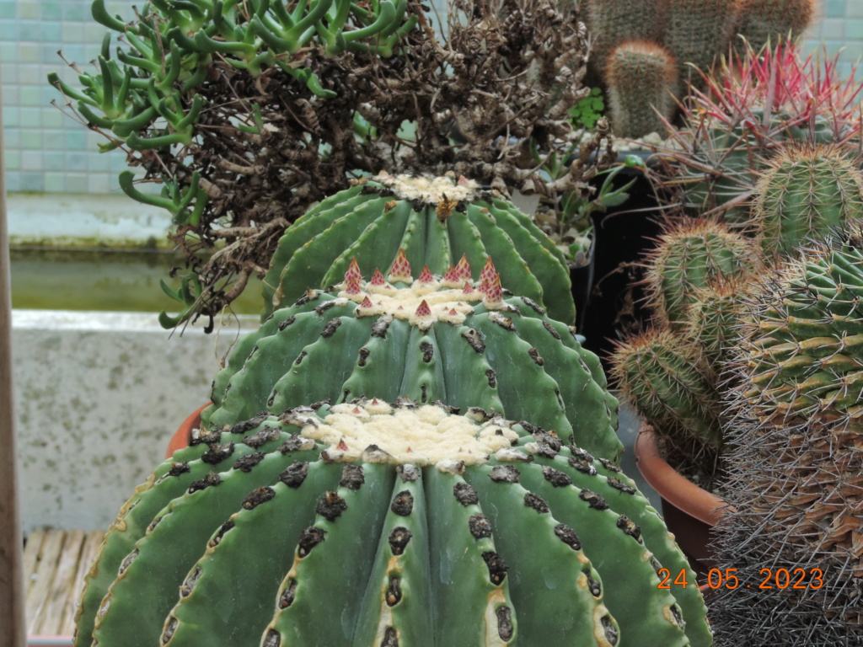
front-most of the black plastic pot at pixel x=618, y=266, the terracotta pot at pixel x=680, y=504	The terracotta pot.
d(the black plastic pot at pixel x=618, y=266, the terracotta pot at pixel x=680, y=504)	0.33 m.
